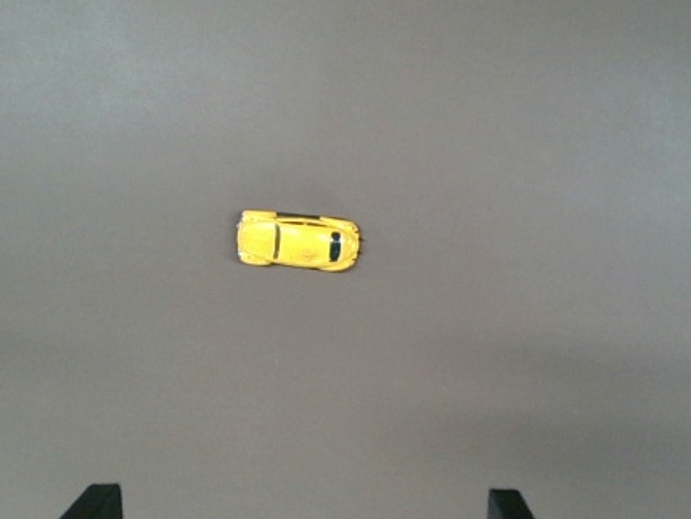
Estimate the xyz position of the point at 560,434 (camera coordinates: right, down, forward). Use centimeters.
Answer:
(20.3, 16.6, 58.2)

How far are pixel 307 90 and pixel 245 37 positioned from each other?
0.070 meters

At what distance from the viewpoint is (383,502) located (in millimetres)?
595

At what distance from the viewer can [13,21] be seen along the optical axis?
21.48 inches

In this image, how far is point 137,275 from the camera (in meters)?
0.572

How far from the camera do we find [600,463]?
58.4cm

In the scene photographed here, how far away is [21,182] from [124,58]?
0.146 m

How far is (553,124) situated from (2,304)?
52.9cm

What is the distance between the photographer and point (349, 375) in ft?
1.903

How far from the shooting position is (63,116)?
21.86 inches

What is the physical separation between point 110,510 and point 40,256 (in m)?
0.487

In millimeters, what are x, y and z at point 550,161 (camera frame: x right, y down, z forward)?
(181, -86, 550)

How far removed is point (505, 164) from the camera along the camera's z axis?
55.1 centimetres

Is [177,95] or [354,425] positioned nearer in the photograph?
[177,95]

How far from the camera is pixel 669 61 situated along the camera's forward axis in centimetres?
53.6

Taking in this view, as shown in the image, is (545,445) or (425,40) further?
(545,445)

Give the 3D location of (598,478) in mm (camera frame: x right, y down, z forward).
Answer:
(243, 210, 586)

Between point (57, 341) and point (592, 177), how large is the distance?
51.3 centimetres

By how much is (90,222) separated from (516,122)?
0.392 m

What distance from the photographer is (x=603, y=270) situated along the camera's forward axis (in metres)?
0.561

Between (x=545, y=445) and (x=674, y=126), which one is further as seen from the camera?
(x=545, y=445)
